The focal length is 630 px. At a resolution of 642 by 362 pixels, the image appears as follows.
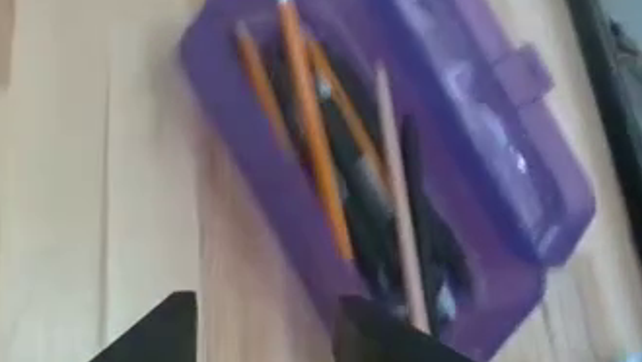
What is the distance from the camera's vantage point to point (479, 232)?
0.391 metres

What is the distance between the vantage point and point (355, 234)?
1.091 ft

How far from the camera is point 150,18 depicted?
1.001ft

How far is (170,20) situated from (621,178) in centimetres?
41.6

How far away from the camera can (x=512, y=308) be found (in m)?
0.361

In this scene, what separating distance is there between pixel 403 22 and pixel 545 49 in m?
0.237

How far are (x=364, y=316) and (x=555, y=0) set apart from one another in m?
0.587

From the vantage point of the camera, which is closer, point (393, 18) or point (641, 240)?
point (393, 18)

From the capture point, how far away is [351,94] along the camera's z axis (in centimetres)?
36.7

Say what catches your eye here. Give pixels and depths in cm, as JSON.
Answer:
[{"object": "purple supply box", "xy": [392, 146], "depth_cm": 36.1}]

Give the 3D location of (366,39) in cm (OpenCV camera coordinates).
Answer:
(2.5, -8.3, 38.7)

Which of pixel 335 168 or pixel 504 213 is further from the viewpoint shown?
pixel 504 213

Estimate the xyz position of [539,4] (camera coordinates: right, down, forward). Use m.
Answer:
(0.185, -0.152, 0.595)

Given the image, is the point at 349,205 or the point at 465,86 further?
the point at 465,86

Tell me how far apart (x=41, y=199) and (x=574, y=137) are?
43.9cm

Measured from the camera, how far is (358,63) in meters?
0.386

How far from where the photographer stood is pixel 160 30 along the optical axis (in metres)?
0.306

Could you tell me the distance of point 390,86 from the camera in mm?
385
